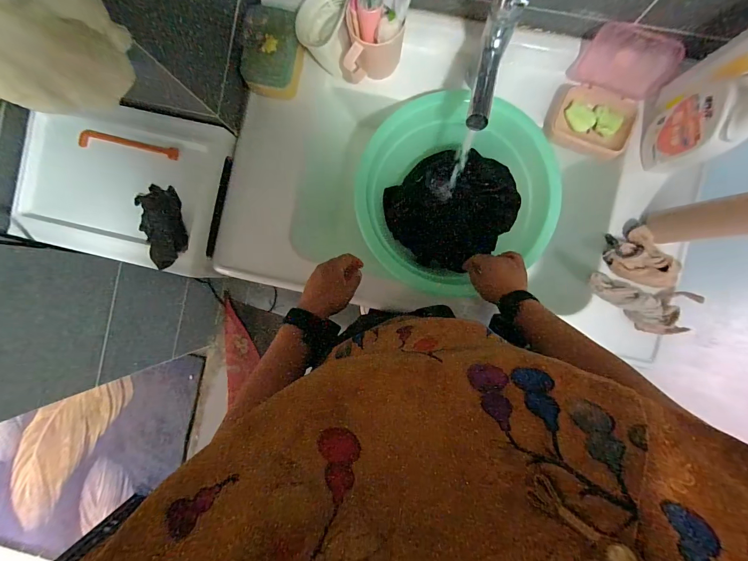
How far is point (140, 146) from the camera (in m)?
0.57
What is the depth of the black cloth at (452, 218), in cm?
65.1
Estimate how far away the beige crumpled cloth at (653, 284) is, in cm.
54.3
